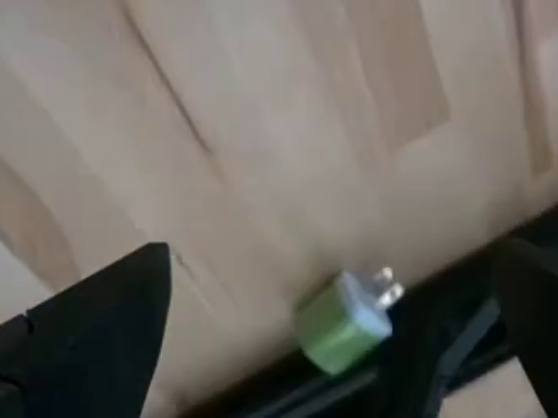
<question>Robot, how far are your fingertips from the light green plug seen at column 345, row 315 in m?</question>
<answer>0.141 metres away.</answer>
